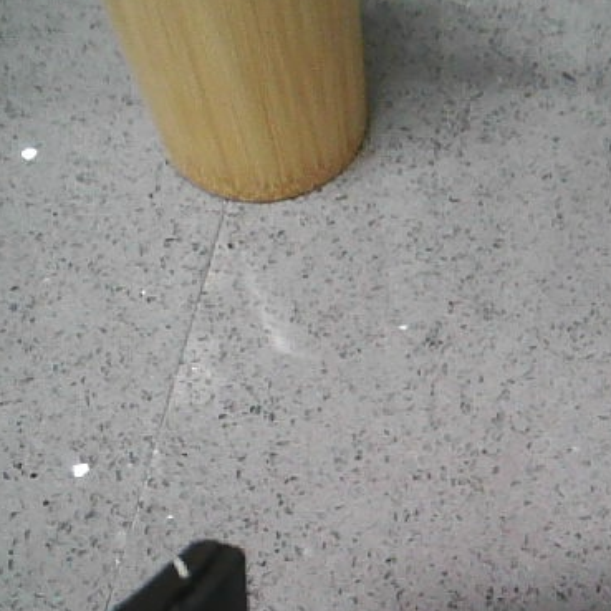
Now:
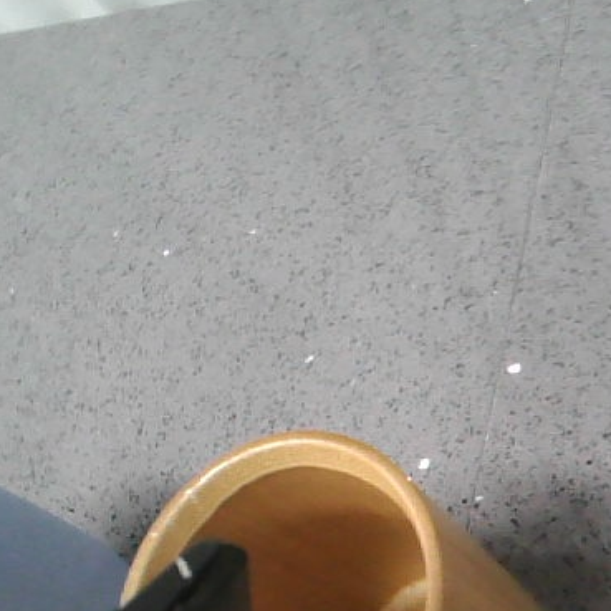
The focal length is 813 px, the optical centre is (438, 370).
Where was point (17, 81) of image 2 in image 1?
out of view
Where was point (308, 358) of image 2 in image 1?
out of view
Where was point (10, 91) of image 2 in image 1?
out of view
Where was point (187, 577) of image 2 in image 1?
on the gripper
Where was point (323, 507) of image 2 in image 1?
out of view
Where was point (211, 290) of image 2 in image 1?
out of view
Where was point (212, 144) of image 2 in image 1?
out of view
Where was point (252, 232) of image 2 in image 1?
out of view
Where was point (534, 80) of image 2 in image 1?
out of view
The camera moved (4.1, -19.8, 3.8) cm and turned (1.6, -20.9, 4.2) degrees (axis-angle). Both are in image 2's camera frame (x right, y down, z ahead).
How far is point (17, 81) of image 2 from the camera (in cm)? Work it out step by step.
Same point in image 1: out of view, so can't triangulate
Depth: about 59.3 cm
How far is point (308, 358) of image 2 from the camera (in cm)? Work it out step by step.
Same point in image 1: out of view, so can't triangulate
Depth: about 38.3 cm
